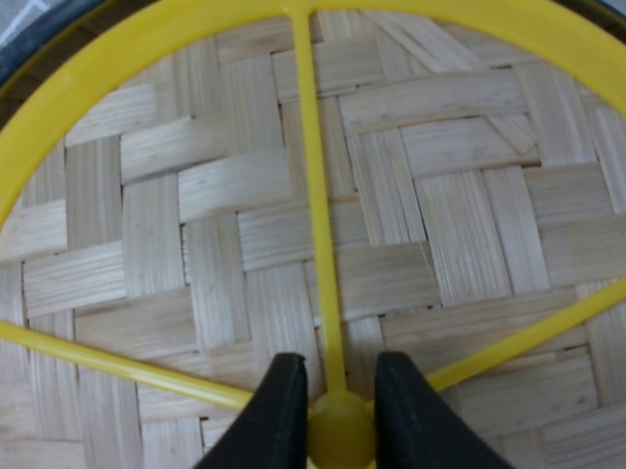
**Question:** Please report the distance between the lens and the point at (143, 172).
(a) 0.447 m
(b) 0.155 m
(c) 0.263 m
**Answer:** b

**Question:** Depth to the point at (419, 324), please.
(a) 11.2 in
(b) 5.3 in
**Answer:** b

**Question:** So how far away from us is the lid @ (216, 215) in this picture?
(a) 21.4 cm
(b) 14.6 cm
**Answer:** b

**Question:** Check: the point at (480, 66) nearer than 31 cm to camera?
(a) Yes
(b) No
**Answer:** a

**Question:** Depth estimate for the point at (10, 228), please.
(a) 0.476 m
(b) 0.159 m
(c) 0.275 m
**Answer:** b

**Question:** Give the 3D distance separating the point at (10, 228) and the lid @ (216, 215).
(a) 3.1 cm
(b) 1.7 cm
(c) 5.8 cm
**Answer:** c

